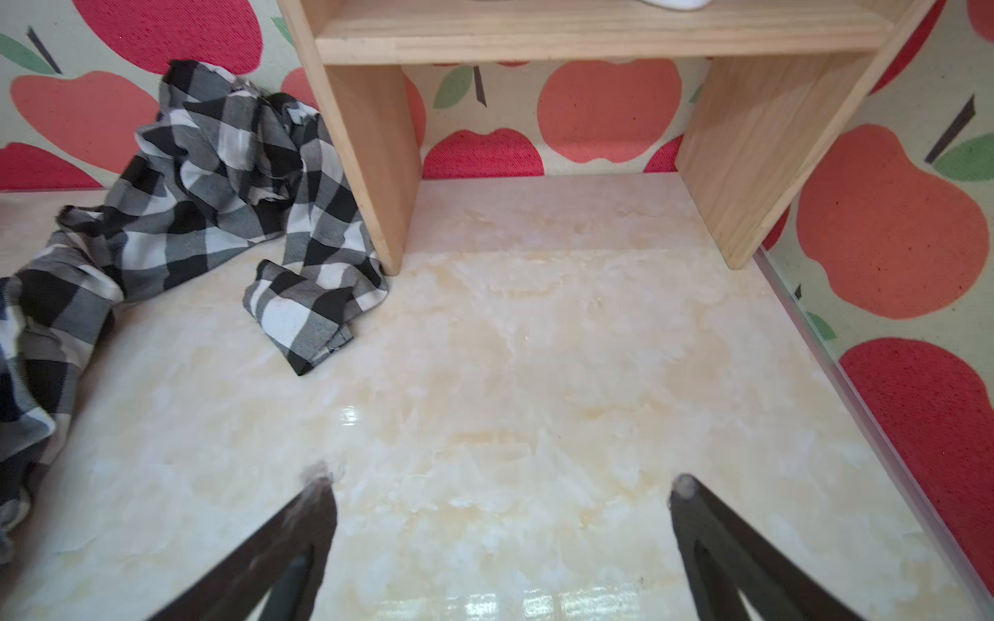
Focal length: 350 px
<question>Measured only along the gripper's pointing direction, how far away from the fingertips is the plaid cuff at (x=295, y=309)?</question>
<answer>~232 mm.</answer>
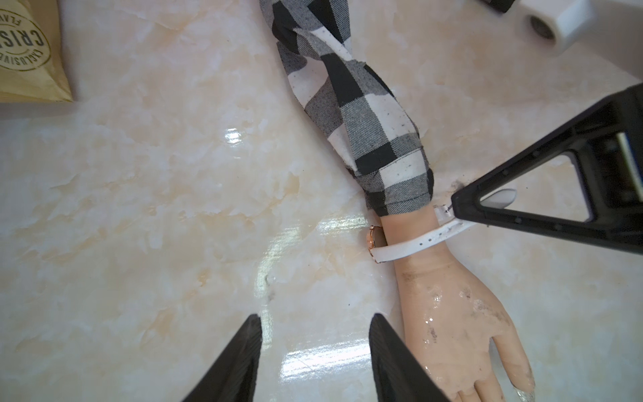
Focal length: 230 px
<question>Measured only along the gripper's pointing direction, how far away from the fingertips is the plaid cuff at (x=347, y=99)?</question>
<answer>~113 mm.</answer>
